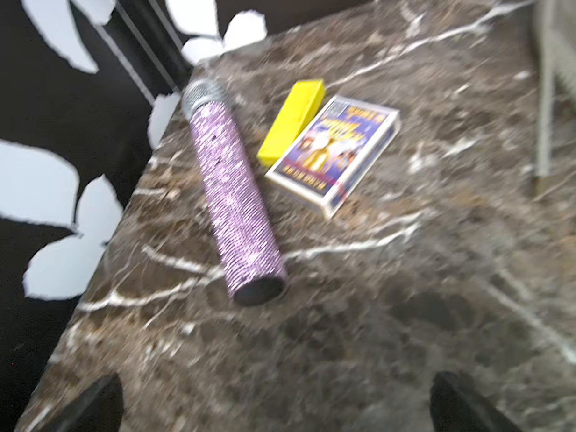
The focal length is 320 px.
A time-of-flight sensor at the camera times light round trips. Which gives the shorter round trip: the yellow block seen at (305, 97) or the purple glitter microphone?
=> the purple glitter microphone
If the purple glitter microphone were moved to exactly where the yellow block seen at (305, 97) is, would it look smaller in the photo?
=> yes
